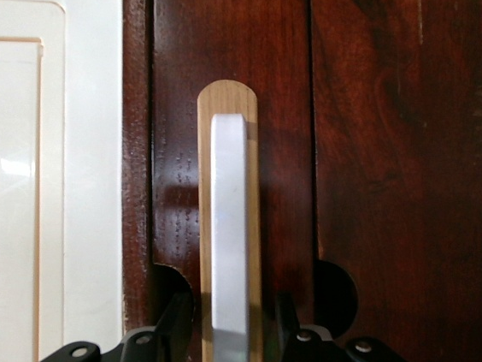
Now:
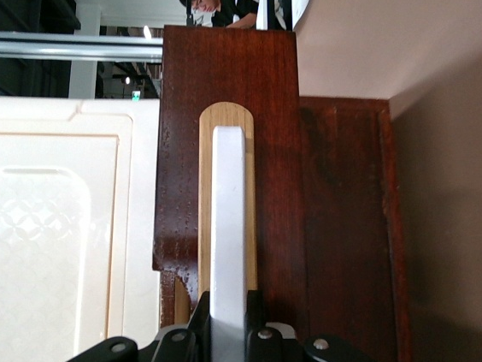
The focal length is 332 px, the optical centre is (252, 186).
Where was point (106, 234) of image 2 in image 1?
[28, 211]
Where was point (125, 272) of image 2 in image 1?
[64, 274]
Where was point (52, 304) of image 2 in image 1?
out of view
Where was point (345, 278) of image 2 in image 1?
[430, 281]
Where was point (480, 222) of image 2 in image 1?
out of view
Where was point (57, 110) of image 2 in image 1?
out of view
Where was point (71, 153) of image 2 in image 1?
out of view
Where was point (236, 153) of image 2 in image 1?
moved
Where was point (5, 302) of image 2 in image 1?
out of view
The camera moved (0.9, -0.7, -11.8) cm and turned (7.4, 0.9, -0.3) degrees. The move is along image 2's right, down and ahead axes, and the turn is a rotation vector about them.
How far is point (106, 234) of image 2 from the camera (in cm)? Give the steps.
Match in image 1: (28, 211)
Lens distortion: small
Corrected for the turn = (28, 211) rotated by (-7.4, -0.9, 0.3) degrees = (16, 254)
Parallax in x = 16 - 106 = -90 px
Pixels from centre = 16 - 252 = -236 px
Depth = (focal length × move right - pixels from centre × move ahead) / parallax = (332 × 0.9 - (-236) × (-11.8)) / (-90) = (298.8 - 2784.8) / (-90) = -2486 / (-90) = 27.6 cm
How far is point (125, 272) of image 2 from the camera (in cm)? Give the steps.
Match in image 1: (64, 274)
Lens distortion: small
Corrected for the turn = (64, 274) rotated by (-7.4, -0.9, 0.3) degrees = (48, 322)
Parallax in x = 48 - 125 = -77 px
Pixels from centre = 48 - 252 = -204 px
Depth = (focal length × move right - pixels from centre × move ahead) / parallax = (332 × 0.9 - (-204) × (-11.8)) / (-77) = (298.8 - 2407.2) / (-77) = -2108.4 / (-77) = 27.4 cm
